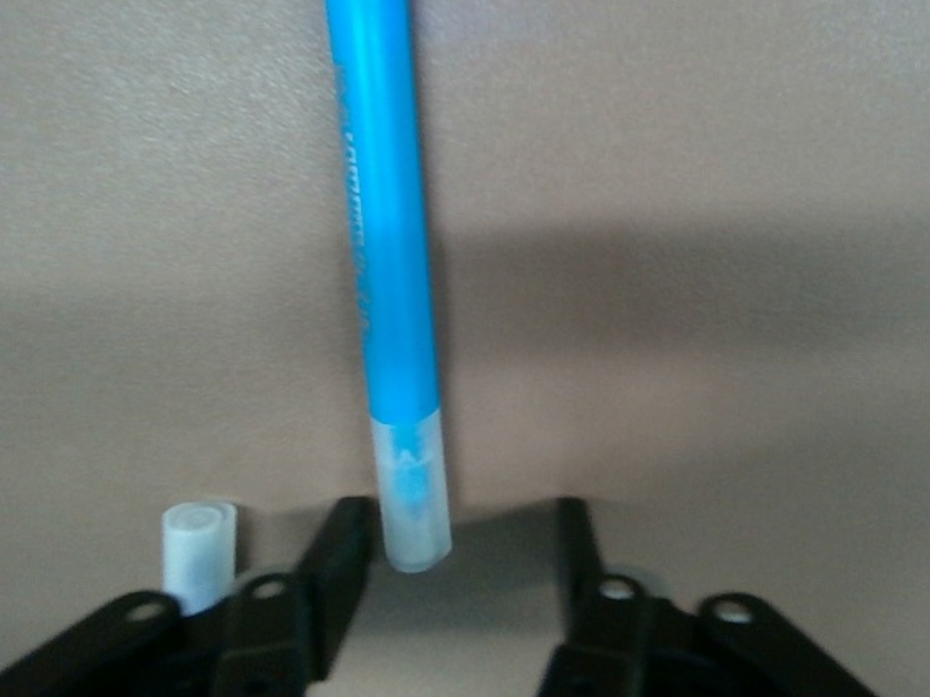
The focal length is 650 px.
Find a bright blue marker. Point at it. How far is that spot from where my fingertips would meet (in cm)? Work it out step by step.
Where the fingertips would meet: pixel (467, 536), depth: about 16.4 cm
Bright blue marker: pixel (381, 235), depth: about 12.8 cm
Ahead = object depth - fingertip depth = 12.8 - 16.4 = -3.6 cm
Right of the fingertips: about -1.5 cm
Down from the fingertips: about -7.3 cm
Total distance = sqrt(ahead^2 + right^2 + down^2) = sqrt((-3.6)^2 + (-1.5)^2 + (-7.3)^2) = 8.3 cm
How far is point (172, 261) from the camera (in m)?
0.14
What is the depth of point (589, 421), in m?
0.15
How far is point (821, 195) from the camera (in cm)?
13.9
